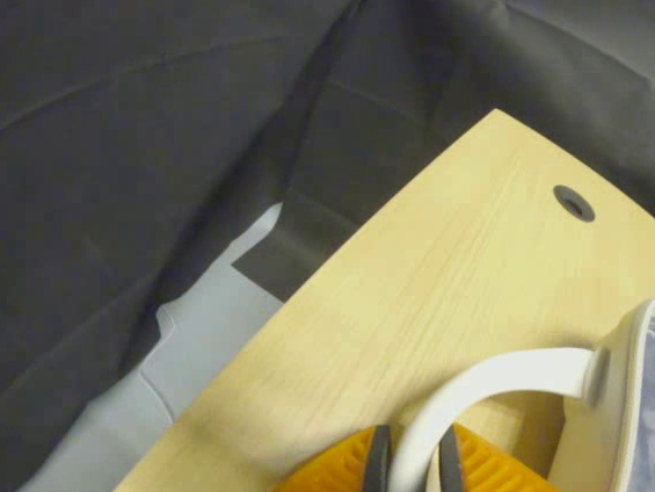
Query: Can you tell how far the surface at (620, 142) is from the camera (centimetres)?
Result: Estimated at 57.8 centimeters.
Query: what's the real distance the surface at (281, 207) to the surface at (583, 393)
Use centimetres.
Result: 118.6 centimeters
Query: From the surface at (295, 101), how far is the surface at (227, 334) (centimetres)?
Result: 76.9 centimeters or so.
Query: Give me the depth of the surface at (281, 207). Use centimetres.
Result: Roughly 126.4 centimeters.
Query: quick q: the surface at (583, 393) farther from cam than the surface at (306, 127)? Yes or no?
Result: no
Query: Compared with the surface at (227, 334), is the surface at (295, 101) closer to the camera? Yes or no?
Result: yes
